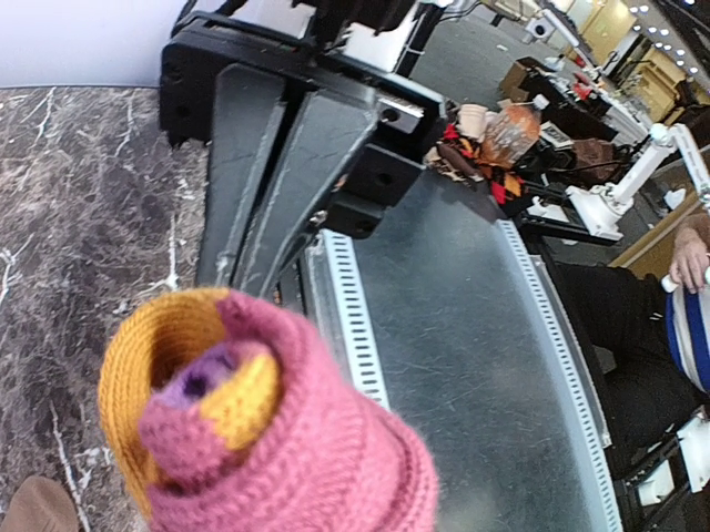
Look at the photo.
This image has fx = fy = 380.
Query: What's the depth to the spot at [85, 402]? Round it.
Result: 30 centimetres
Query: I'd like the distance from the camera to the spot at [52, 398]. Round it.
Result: 29 centimetres
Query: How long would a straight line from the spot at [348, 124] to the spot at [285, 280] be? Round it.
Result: 37 centimetres
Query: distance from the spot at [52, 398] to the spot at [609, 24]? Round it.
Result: 743 centimetres
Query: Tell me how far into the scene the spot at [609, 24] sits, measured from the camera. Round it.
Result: 434 centimetres
